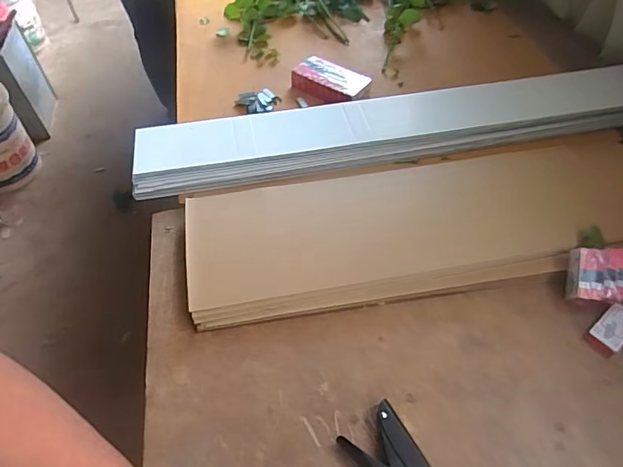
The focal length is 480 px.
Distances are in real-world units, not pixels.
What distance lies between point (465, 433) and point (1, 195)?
1770 millimetres

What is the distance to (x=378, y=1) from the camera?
1.214 m

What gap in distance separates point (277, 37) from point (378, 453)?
35.48 inches

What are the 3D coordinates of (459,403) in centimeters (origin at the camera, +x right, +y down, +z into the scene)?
(17.8, 20.5, 57.3)

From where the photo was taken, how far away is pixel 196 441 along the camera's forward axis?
1.787ft

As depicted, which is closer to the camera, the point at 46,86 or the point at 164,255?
the point at 164,255

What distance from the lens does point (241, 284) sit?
2.152ft

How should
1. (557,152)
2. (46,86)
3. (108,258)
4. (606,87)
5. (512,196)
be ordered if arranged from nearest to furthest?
1. (512,196)
2. (557,152)
3. (606,87)
4. (108,258)
5. (46,86)

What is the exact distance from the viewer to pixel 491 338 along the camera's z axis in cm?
62.3

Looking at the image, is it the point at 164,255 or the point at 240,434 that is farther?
the point at 164,255

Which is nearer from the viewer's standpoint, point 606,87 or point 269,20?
point 606,87

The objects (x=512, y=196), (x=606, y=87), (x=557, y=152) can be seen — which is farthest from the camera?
(x=606, y=87)

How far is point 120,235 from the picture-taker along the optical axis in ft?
5.290

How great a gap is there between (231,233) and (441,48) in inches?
27.21

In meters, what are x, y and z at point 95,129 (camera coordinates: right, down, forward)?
(-0.880, -0.423, 1.940)

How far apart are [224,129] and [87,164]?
3.925 ft

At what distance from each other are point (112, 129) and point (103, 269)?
663 mm

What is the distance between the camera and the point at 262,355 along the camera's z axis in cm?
60.8

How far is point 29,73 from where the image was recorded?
5.679 ft

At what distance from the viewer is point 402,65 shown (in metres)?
1.022

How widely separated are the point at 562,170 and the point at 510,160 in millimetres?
88

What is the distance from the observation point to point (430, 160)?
833 mm

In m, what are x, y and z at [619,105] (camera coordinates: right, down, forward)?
(0.574, -0.238, 0.884)
